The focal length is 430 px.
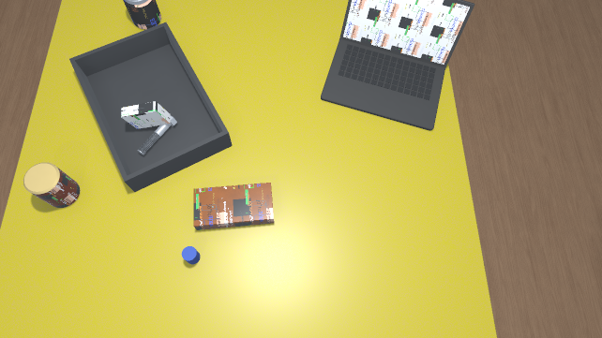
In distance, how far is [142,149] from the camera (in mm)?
1059

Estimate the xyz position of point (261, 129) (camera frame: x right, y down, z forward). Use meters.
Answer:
(-0.104, -0.104, 1.122)

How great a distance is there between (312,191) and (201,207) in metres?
0.272

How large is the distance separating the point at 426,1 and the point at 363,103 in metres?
0.308

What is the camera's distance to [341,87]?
116.8cm

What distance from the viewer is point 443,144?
1.127 m

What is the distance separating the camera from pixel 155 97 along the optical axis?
1.141 m

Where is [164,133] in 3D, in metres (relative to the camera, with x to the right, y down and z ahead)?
(-0.350, -0.092, 1.103)

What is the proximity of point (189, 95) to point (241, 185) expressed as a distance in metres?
0.312

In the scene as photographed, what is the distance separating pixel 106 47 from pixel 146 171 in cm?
37.4

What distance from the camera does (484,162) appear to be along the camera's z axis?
2.026 meters

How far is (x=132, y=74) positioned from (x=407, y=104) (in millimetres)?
754

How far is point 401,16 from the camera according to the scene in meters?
1.135

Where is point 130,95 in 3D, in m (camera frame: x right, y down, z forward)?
(-0.451, -0.195, 1.141)

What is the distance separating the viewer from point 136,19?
1.185 metres

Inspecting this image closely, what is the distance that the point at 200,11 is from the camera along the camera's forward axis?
1.260m

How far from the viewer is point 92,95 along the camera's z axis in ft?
3.565
